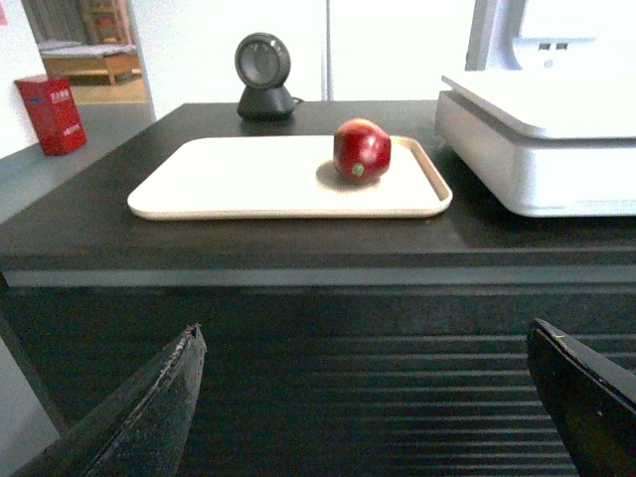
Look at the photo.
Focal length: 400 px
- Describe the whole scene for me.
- A dark table holds a shallow cream tray with a red apple on it. A round device on a dark base stands behind the tray, with a red box to the left and a white bin to the right. Two dark gripper fingers reach in from the lower part of the view.
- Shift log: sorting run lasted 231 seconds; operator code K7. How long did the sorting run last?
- 231 seconds
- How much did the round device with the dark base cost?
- The photo doesn't show what it cost, so I can't tell.
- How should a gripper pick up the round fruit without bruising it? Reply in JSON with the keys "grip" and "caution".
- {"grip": "Close gently around its sides", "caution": "Use light force so it doesn't bruise or roll away"}
- Report the depth value at the round black scanner at 264,89. A rough figure will do.
- Approx. 27 inches.
